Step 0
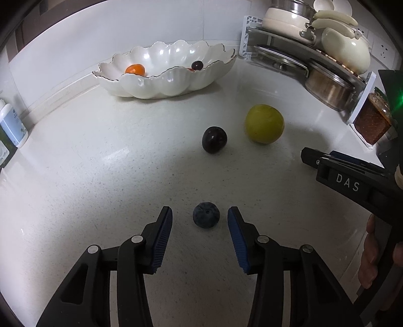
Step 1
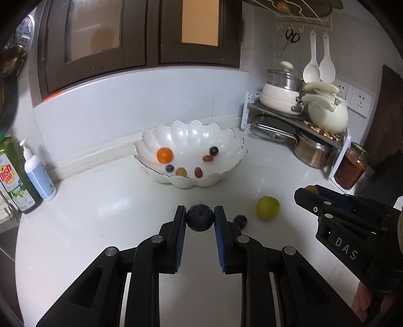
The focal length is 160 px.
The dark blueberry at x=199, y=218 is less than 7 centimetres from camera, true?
No.
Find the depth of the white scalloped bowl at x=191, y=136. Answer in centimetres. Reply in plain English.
That's 49 centimetres.
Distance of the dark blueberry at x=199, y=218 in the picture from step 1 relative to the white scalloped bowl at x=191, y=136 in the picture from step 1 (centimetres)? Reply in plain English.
I'd say 41 centimetres.
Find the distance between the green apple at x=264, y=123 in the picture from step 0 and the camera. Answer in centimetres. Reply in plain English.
15 centimetres or so.
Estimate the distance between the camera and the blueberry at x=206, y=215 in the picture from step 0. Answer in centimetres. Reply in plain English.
About 12 centimetres from the camera.
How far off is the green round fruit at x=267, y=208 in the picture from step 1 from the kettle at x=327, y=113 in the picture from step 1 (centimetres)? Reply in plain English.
Approximately 36 centimetres.
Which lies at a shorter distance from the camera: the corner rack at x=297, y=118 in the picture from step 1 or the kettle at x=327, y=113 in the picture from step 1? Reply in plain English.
The kettle is closer to the camera.
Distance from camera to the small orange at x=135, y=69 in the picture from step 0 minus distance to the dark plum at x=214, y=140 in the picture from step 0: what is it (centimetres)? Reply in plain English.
The small orange at x=135, y=69 in the picture from step 0 is farther by 9 centimetres.
